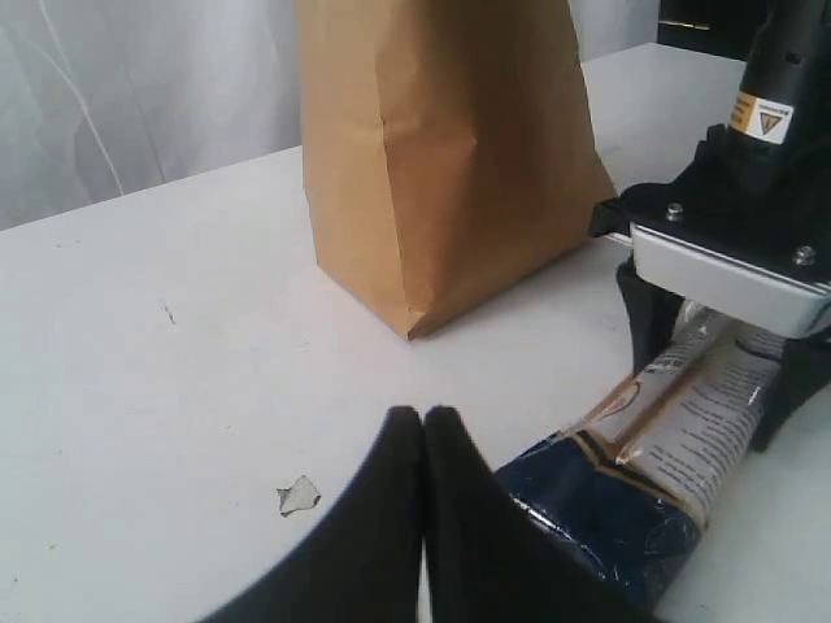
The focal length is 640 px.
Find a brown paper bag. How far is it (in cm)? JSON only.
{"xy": [457, 175], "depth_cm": 36.1}
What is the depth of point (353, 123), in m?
0.373
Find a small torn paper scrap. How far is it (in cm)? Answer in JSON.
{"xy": [304, 496], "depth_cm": 33.0}
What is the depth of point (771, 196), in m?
0.255
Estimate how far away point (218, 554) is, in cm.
30.6
